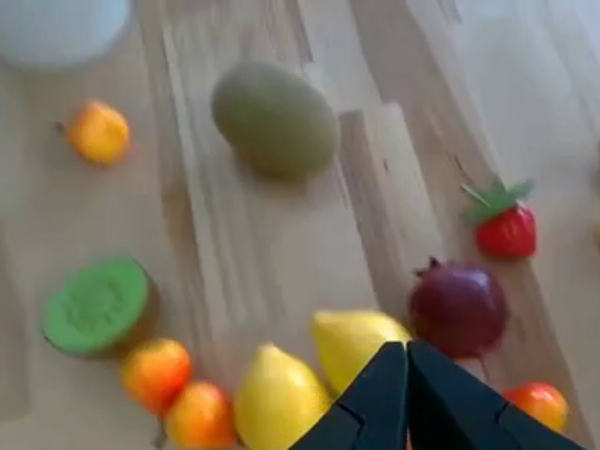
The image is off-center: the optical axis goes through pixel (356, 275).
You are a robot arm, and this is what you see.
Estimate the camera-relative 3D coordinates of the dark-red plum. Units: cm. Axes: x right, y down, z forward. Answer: (4.3, 1.5, 22.4)
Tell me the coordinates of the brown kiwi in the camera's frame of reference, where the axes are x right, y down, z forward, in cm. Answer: (-4.6, -7.8, 24.7)
